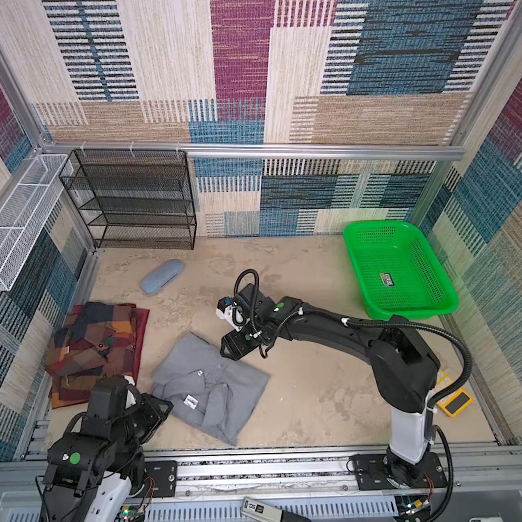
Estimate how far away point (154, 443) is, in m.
0.803
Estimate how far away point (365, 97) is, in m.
0.878
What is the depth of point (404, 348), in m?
0.553
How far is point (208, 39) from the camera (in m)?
0.762
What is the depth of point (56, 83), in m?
0.831
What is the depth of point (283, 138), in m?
0.979
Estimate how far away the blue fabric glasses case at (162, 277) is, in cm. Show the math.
Edge pixels: (143, 293), (182, 261)
Physical size: about 17.6 cm
Size in pixels = sqrt((182 - 143)^2 + (293 - 261)^2) = 50 px
Focal length: about 330 px
Depth = focal length * physical size / size in pixels = 330 * 17.6 / 50 = 116.2 cm
